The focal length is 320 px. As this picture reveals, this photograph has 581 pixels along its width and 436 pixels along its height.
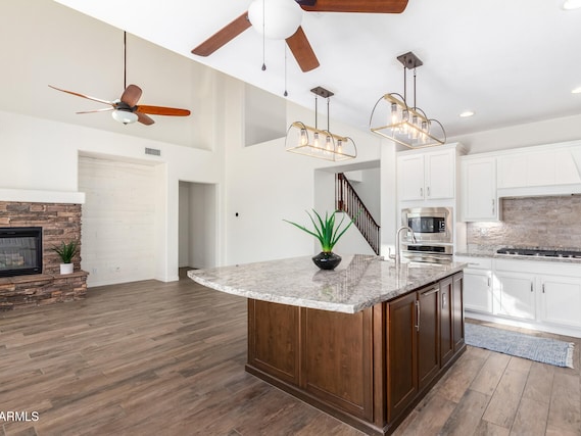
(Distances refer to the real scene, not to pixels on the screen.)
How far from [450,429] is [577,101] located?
12.5 ft

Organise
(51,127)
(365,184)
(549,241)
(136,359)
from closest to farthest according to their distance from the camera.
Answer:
(136,359)
(549,241)
(51,127)
(365,184)

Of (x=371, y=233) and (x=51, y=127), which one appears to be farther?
(x=371, y=233)

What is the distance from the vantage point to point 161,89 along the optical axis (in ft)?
23.3

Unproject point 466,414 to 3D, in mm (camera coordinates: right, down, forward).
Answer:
(1204, 1344, 2162)

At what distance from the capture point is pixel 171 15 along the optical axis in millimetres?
2044

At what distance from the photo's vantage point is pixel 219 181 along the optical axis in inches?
311

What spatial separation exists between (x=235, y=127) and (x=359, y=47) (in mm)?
5721

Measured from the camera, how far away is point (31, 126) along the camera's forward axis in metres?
5.26

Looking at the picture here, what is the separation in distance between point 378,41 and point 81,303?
220 inches

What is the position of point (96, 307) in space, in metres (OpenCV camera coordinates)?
(-2.97, 1.38, 4.88)

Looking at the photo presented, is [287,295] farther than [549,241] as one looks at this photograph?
No

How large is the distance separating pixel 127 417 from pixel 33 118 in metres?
5.35

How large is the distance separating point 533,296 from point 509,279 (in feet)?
0.99

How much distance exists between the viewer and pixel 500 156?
4.22 metres

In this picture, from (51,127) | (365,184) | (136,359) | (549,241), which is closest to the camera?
(136,359)

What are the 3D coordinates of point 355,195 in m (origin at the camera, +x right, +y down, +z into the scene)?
(1.70, -0.58, 8.21)

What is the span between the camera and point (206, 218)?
331 inches

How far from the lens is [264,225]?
7048 millimetres

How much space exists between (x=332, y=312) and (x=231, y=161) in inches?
251

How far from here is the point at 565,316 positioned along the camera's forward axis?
355 cm

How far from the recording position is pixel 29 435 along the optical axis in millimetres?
1957

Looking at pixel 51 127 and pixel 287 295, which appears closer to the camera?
pixel 287 295
